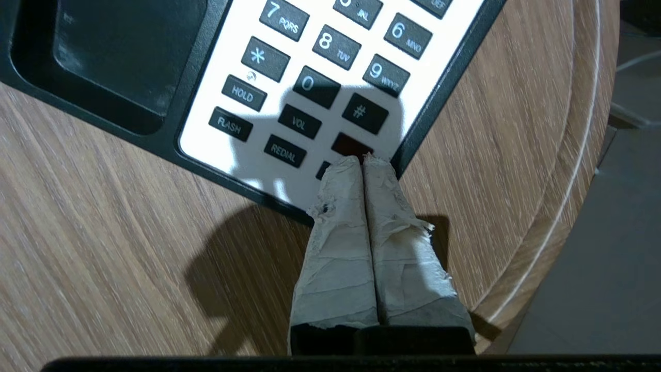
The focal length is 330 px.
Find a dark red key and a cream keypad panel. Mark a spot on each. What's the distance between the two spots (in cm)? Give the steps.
Dark red key: pixel (351, 145), depth ≈ 12.3 cm
Cream keypad panel: pixel (330, 88), depth ≈ 11.7 cm
Offset across the image ≈ 2.1 cm
Depth offset = 12.3 − 11.7 = 0.6 cm
Distance = √(offset across the image² + depth offset²) = √(2.1² + 0.6²) = 2.2 cm
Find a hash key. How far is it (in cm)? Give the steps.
Position in the image: (364, 113)
Opposite edges: (347, 104), (383, 123)
Span in the image = √((383 − 347)² + (123 − 104)²) = 41 px
Real span ≈ 1.4 cm
Distance from the camera = focal length × real span / span in the image = 330 × 1.4 / 41 = 11.3 cm
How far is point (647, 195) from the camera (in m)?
0.680
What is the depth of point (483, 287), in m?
0.182
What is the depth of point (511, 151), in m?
0.170
